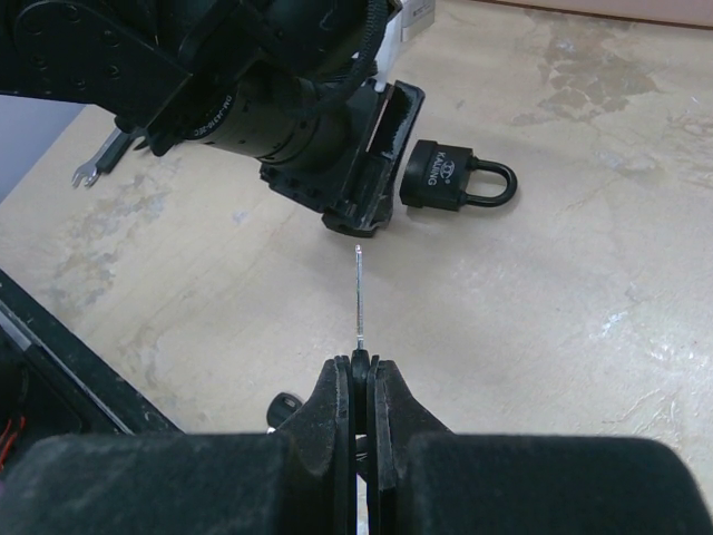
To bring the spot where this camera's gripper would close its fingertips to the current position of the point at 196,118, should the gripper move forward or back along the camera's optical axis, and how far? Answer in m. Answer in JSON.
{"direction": "forward", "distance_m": 0.078}

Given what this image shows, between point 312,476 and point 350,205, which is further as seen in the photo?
point 350,205

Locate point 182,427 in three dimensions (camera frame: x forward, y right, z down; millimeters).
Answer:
(395, -142, 130)

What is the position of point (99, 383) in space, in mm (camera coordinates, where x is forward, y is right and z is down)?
(441, -233, 106)

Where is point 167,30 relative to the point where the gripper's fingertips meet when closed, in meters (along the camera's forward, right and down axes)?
(0.047, -0.078, -0.122)

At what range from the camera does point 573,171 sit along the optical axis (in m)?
0.378

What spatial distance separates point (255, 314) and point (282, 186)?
0.127 meters

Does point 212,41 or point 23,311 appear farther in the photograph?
point 23,311

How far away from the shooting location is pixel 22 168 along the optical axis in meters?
0.639

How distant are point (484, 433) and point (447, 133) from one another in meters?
0.259

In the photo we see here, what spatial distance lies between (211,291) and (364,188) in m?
0.197

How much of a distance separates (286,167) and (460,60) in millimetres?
257

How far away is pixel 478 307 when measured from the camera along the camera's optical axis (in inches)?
14.04

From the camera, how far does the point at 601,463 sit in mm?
33

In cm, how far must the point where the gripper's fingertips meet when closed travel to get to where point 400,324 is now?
22.5

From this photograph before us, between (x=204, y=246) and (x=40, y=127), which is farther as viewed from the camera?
(x=40, y=127)

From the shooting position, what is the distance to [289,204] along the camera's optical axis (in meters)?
0.458

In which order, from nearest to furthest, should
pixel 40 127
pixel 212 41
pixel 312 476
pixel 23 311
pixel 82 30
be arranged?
pixel 312 476, pixel 82 30, pixel 212 41, pixel 23 311, pixel 40 127

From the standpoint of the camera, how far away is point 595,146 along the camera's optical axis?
38.1 centimetres

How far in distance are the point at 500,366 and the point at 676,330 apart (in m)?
0.115

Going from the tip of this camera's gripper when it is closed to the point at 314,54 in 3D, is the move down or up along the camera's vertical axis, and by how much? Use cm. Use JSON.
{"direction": "up", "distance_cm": 12.1}

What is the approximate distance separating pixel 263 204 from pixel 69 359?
0.777ft

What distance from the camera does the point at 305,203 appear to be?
13.19 inches

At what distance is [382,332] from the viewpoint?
372mm

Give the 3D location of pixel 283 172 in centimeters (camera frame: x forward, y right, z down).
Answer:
(33.2, -4.9, -6.5)

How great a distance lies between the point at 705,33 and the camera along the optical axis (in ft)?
1.285

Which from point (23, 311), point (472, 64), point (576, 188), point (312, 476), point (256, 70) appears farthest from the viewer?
point (23, 311)
